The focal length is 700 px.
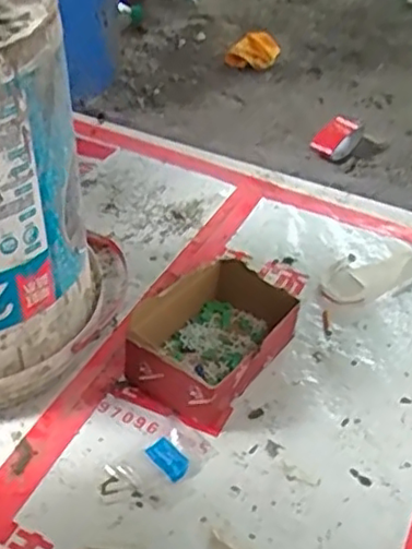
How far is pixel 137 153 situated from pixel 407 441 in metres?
0.657

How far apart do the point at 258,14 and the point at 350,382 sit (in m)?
1.240

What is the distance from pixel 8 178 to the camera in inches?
24.36

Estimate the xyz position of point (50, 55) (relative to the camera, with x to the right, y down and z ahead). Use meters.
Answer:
(-0.132, -0.185, 0.622)

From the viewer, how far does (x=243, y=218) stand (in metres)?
1.054

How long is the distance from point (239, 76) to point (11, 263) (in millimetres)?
993

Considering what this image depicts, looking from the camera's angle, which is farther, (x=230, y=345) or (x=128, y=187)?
(x=128, y=187)

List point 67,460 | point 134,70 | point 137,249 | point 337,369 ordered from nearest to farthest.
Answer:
point 67,460 → point 337,369 → point 137,249 → point 134,70

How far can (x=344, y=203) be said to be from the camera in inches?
43.70

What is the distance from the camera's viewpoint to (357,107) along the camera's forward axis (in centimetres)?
144.3

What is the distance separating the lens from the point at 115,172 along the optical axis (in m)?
1.140

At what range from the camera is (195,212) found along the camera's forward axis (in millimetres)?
1051

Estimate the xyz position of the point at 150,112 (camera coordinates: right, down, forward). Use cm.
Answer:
(-10.6, -30.5, 138.5)

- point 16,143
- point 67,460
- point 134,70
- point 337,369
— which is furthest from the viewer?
point 134,70

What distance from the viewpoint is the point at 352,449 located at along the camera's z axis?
2.438ft

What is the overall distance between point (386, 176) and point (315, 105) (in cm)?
27.2

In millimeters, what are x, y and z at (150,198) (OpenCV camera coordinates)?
(-84, -114, 1087)

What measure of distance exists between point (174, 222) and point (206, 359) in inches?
10.69

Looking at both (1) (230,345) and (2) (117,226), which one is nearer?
(1) (230,345)

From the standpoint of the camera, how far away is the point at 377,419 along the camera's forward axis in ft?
2.544

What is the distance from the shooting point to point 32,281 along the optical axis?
69.1 cm

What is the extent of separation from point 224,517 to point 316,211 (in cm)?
57.2

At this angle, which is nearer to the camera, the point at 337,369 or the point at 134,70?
the point at 337,369
